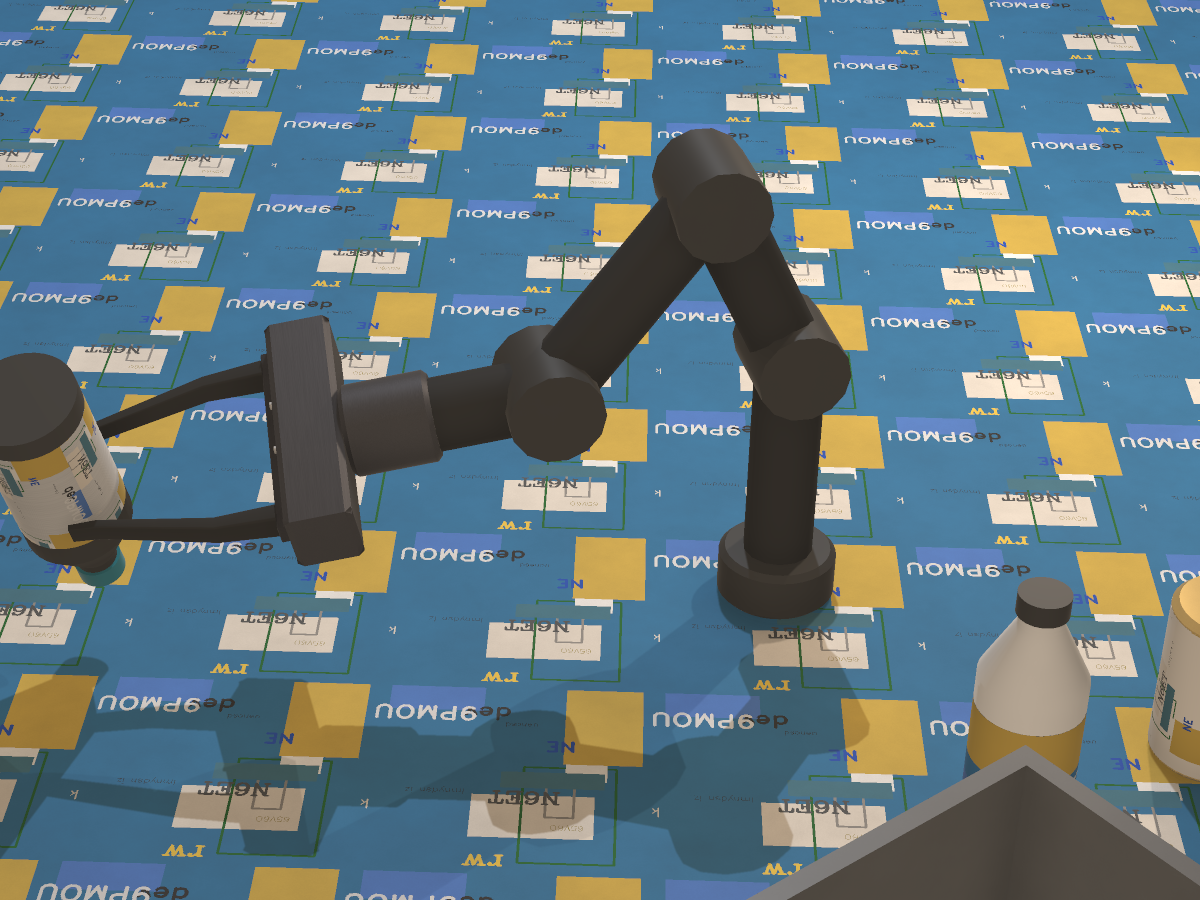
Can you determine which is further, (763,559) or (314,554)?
(763,559)

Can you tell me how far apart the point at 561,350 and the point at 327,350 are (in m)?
0.147

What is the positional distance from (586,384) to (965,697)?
12.69 inches

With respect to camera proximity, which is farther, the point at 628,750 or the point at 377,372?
the point at 377,372

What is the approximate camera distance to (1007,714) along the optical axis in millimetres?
1324

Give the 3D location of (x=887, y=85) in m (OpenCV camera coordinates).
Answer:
(0.277, -0.352, 2.340)

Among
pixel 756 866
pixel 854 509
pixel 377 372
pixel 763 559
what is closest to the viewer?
pixel 756 866

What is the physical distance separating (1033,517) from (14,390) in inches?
28.20

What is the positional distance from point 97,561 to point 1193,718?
2.197 feet

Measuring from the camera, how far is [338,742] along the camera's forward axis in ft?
4.857

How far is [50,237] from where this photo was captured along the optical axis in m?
2.037

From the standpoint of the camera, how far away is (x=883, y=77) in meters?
2.356

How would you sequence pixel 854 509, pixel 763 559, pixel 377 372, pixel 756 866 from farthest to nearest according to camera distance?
pixel 377 372
pixel 854 509
pixel 763 559
pixel 756 866

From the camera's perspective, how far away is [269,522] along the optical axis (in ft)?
4.682

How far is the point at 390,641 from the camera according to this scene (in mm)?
1568

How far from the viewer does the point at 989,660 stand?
1.335m

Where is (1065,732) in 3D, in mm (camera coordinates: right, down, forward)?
(255, 155, 1329)

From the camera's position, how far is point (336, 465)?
1.427 m

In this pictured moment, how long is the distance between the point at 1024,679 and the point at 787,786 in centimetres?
19.7

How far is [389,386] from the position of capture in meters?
1.452

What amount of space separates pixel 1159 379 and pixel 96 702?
856 mm

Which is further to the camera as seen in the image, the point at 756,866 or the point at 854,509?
the point at 854,509

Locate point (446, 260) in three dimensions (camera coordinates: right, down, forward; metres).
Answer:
(-0.128, -0.158, 2.016)
